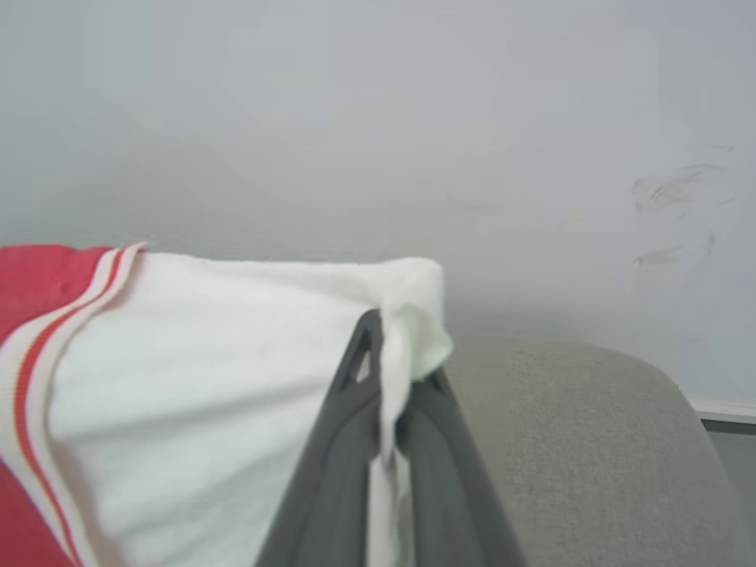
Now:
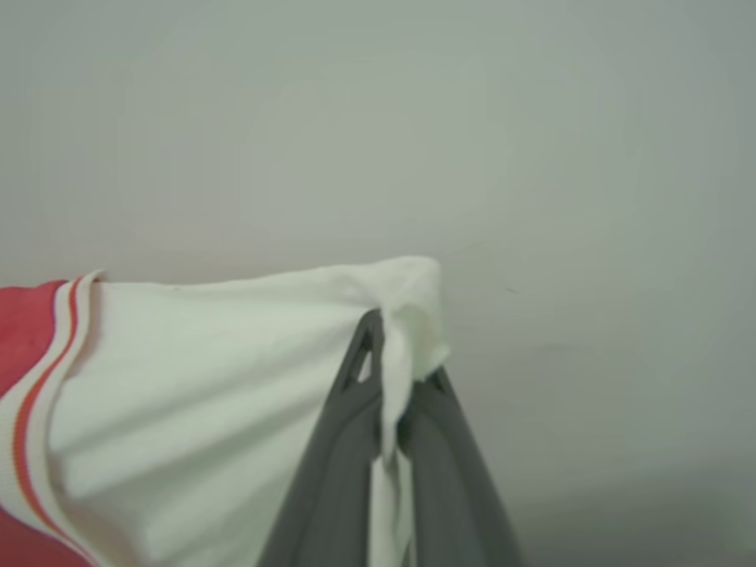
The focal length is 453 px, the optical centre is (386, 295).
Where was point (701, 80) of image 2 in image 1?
[586, 72]
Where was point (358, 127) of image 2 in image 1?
[407, 47]
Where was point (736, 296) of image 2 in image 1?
[585, 198]
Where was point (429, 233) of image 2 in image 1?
[429, 113]
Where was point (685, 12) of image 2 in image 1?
[585, 34]
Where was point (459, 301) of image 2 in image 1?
[435, 155]
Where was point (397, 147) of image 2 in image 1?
[424, 62]
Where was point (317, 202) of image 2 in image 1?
[377, 80]
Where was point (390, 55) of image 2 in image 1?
[432, 15]
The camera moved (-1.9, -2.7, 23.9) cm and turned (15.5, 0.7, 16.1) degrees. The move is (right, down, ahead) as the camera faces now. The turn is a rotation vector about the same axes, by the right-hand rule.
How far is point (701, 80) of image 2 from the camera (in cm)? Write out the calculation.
Same point in image 1: (586, 72)
Lens distortion: too large to triangulate
Estimated depth ≈ 20.5 cm
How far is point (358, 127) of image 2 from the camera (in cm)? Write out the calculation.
Same point in image 1: (407, 47)
Lens distortion: small
Corrected for the turn = (407, 47) rotated by (-15.5, -0.7, -16.1) degrees = (353, 191)
Disparity in y = 191 − 127 = 64 px
Pixels from centre = 191 − 295 = -104 px
Depth = (focal length × move down − pixels from centre × move ahead) ÷ disparity = (453 × (-2.7) − (-104) × 23.9) ÷ 64 = (-1223.1 − (-2485.6)) ÷ 64 = 1262.5 ÷ 64 = 19.7 cm
